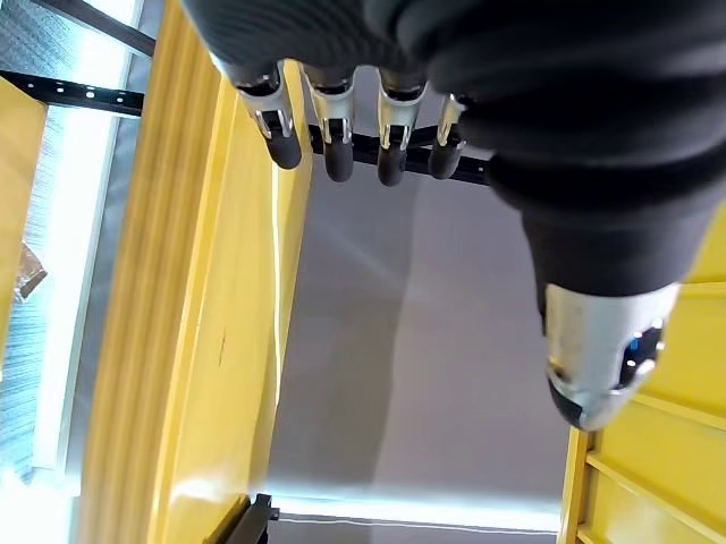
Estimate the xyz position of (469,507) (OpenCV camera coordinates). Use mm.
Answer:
(263, 572, 932)

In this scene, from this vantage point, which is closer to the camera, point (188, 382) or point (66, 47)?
point (188, 382)

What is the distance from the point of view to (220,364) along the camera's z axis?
0.303 m

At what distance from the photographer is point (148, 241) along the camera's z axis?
243 mm

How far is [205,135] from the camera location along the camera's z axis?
0.247m

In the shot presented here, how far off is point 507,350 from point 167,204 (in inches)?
35.94

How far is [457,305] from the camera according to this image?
0.960 meters

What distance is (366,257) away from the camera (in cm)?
95.0

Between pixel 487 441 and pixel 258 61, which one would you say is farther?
pixel 487 441

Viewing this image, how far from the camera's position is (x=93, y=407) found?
23.6 cm

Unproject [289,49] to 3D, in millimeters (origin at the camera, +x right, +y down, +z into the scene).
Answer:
(-17, -51, 74)

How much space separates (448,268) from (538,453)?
560 millimetres

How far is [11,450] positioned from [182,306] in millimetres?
985

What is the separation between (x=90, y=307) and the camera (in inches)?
36.78

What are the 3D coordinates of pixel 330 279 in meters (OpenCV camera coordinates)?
(-0.105, -0.032, 0.940)

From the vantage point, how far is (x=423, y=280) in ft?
3.138

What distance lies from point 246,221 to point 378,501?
0.866 metres

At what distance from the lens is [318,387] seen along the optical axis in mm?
922

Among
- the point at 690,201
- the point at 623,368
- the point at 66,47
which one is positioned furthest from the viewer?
the point at 66,47

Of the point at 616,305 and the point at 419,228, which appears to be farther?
the point at 419,228

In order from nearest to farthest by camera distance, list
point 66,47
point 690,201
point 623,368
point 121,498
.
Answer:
point 690,201, point 623,368, point 121,498, point 66,47

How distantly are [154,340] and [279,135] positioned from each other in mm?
173

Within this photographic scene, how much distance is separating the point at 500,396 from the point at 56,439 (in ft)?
3.826
